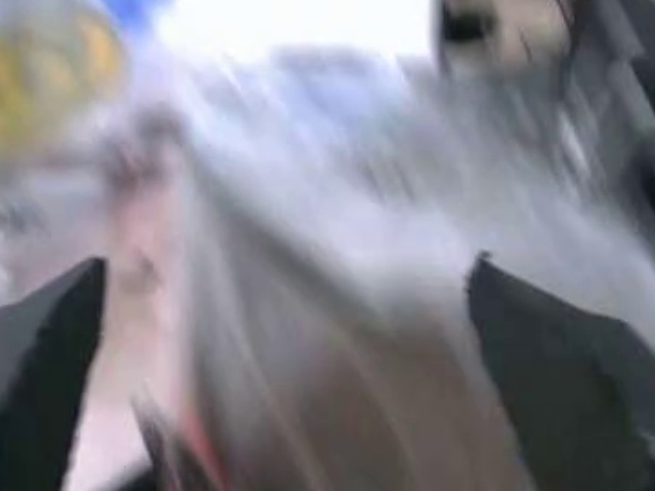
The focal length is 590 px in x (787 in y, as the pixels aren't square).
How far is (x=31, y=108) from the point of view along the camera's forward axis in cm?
40.5

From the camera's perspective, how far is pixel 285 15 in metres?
0.60

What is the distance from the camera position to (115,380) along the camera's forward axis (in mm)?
517

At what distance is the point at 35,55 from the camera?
401 mm

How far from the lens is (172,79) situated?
46.2cm

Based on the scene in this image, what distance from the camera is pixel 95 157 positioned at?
17.22 inches

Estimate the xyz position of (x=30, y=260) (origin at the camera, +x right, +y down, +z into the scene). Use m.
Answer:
(-0.210, 0.007, 0.396)

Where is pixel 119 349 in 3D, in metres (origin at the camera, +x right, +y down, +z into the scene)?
(-0.184, 0.069, 0.506)

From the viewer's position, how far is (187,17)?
18.01 inches

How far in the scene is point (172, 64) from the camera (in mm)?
458

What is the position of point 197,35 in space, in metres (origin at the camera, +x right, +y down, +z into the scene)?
(-0.102, -0.124, 0.467)

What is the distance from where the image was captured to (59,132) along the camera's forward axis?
41.8cm
